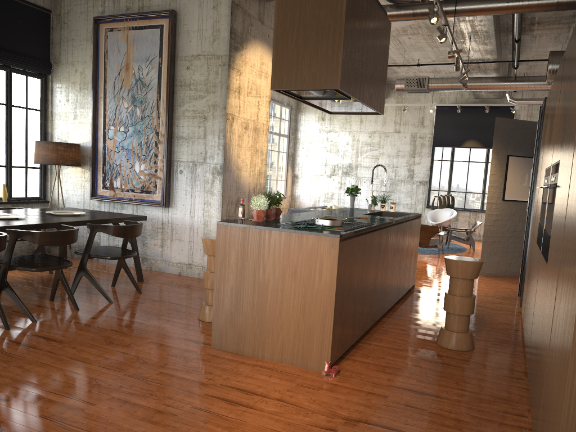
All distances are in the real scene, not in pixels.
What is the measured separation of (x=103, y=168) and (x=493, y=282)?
742 cm

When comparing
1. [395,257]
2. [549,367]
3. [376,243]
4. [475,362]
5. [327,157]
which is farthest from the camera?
[327,157]

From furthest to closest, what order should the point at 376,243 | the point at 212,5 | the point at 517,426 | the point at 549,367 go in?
the point at 212,5, the point at 376,243, the point at 517,426, the point at 549,367

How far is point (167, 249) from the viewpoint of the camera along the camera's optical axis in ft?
27.3

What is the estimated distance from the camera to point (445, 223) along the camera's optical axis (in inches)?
613

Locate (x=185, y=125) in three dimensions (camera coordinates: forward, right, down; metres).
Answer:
(8.00, -1.65, -1.71)

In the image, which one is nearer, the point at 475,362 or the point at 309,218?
the point at 475,362

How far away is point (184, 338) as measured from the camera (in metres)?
5.17

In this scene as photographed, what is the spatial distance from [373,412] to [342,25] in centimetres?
316

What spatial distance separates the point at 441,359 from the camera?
5.04 meters

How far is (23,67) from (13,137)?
1205mm

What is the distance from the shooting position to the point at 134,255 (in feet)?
21.9

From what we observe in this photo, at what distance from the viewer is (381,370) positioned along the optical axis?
4638 mm

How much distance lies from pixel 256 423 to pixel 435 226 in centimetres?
936

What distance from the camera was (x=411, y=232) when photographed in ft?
24.8

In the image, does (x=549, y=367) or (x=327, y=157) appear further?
(x=327, y=157)

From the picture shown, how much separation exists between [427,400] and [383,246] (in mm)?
2210

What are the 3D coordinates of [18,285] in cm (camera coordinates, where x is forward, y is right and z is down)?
(691, -374, 74)

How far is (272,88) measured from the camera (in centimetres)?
454

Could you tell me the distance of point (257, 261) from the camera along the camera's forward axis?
4667mm

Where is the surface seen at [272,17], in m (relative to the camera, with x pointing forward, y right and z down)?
(8.74, -0.27, -3.76)

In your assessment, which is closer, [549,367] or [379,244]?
[549,367]

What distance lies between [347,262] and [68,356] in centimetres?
266
